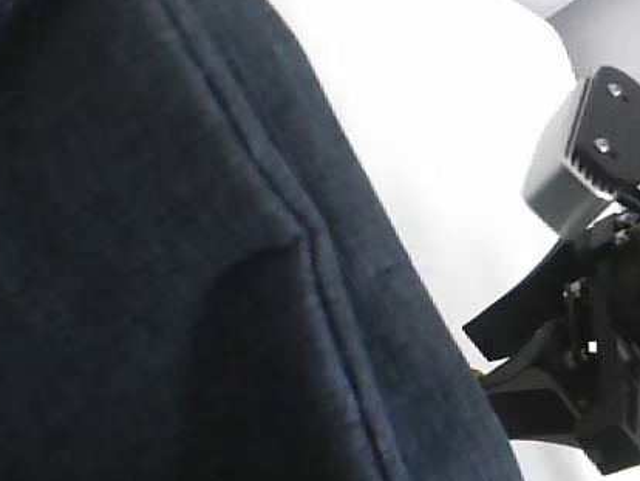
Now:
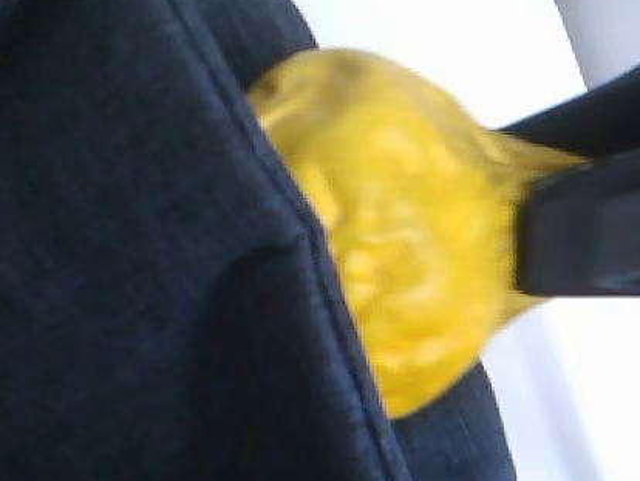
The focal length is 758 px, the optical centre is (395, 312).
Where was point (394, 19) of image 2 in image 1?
[404, 54]
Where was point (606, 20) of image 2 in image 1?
[613, 60]
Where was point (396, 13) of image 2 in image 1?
[406, 48]
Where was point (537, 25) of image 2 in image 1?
[544, 63]
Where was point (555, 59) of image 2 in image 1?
[562, 96]
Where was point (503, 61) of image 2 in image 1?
[510, 97]
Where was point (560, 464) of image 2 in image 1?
out of view
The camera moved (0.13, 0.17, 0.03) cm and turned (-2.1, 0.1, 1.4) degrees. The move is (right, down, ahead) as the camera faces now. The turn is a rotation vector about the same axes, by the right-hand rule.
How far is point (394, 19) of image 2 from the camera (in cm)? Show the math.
Same point in image 1: (404, 54)
Lens distortion: small
With the camera's turn undone = (404, 54) rotated by (2.1, -0.1, -1.4) degrees = (396, 22)
Shift in y = 22 - 19 = 3 px, too small to triangulate
Estimated depth ≈ 56.3 cm
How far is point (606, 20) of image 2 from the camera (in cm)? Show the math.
Same point in image 1: (613, 60)
Lens distortion: small
With the camera's turn undone = (613, 60) rotated by (2.1, -0.1, -1.4) degrees = (608, 24)
Shift in y = 24 - 20 = 4 px, too small to triangulate
Estimated depth ≈ 83.0 cm
